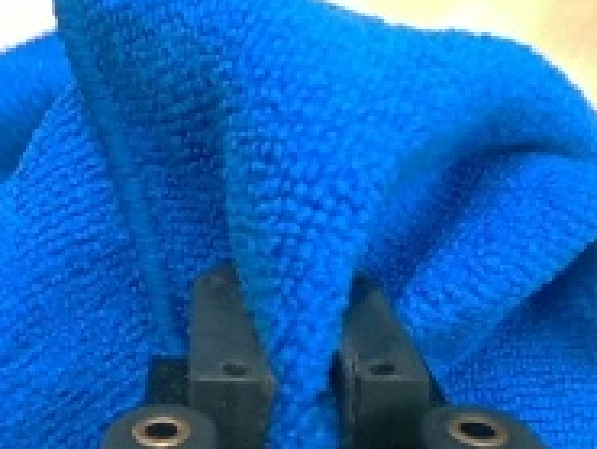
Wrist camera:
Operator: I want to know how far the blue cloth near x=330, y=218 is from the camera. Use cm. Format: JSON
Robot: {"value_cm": 8.7}
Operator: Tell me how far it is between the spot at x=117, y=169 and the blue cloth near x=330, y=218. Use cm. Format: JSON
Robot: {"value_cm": 3.5}
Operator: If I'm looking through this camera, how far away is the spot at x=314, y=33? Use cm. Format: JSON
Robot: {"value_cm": 9.8}
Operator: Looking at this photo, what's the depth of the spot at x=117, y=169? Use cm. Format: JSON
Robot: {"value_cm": 10.3}
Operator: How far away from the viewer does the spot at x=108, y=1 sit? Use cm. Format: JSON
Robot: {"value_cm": 9.7}
